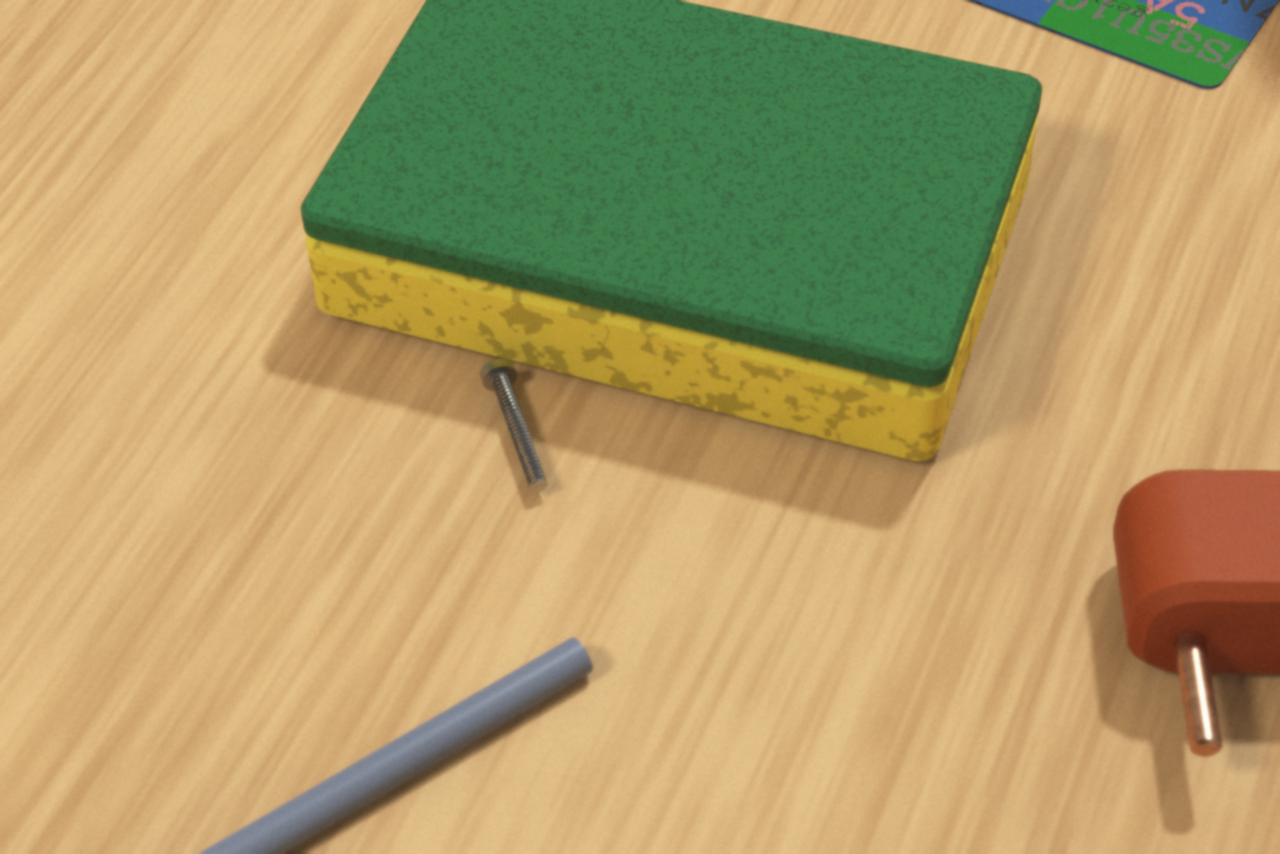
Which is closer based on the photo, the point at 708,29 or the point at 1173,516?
the point at 1173,516

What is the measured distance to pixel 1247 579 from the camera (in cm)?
32.1

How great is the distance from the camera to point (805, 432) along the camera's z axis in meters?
0.36

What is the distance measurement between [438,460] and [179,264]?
6.3 cm

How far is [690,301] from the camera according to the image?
13.87 inches

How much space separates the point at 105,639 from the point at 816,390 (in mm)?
112

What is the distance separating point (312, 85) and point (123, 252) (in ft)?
0.17

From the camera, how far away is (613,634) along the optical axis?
343 millimetres

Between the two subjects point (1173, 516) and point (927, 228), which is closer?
point (1173, 516)

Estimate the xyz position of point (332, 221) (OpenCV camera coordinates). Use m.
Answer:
(-0.048, -0.032, 0.365)

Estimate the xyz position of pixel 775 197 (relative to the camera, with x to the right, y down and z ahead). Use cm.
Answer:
(2.1, -3.6, 36.6)

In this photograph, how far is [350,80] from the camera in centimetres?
42.2

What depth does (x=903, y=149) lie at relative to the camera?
0.37 meters

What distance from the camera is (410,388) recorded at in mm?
374

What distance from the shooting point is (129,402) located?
37.3 cm

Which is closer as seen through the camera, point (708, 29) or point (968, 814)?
point (968, 814)

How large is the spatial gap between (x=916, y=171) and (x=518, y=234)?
0.210 ft
